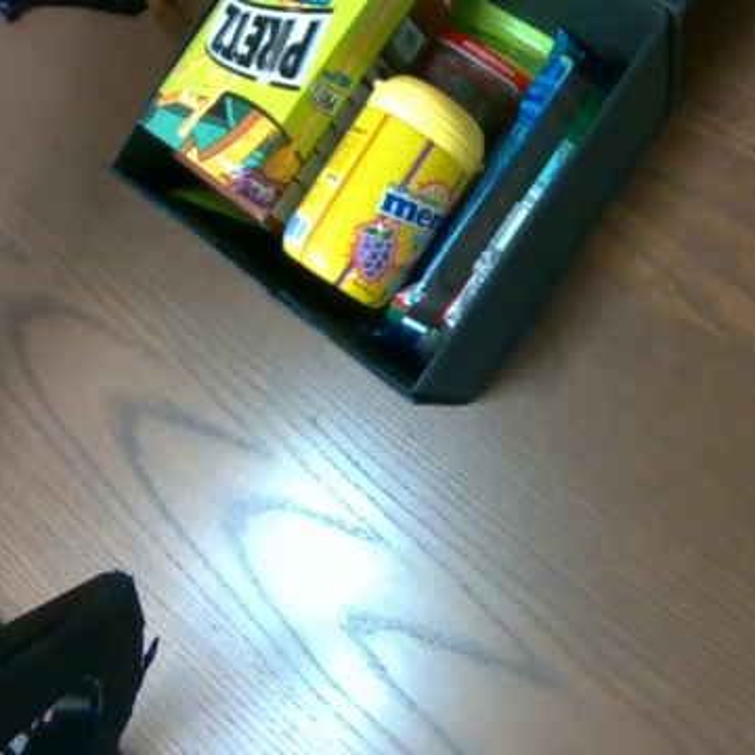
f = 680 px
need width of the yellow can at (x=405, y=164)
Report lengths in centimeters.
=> about 5.4 centimeters
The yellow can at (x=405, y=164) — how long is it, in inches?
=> about 3.7 inches
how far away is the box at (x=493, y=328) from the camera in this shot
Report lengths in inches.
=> about 12.1 inches
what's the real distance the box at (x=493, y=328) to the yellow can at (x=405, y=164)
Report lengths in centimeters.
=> about 8.0 centimeters
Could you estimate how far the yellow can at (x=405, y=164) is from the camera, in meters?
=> about 0.283 meters
